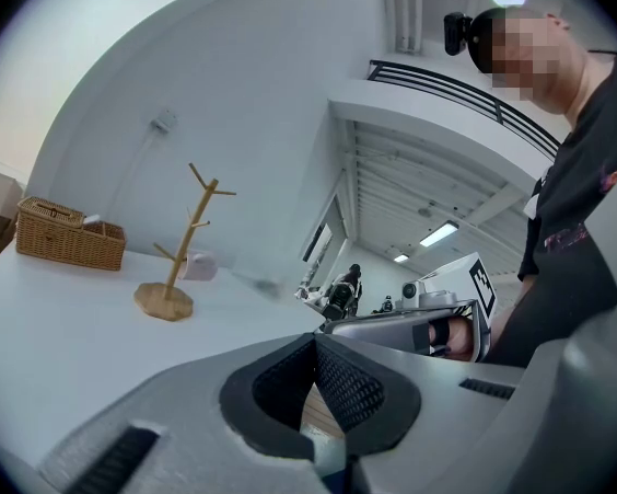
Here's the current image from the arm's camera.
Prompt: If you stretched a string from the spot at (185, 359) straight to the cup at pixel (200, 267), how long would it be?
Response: 22cm

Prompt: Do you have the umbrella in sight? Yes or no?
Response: no

